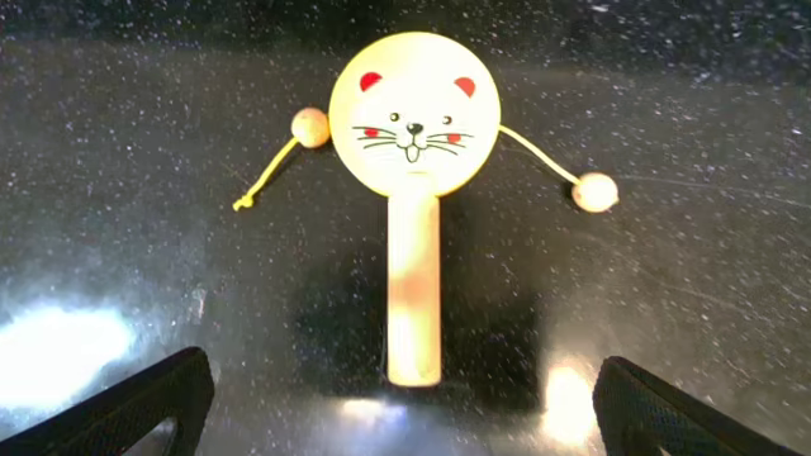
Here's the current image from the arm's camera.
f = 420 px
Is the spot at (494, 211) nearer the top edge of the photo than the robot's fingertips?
yes
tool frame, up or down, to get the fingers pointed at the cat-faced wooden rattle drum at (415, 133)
up
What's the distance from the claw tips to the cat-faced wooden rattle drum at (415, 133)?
2.5 inches
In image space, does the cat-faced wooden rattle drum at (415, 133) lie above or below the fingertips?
above
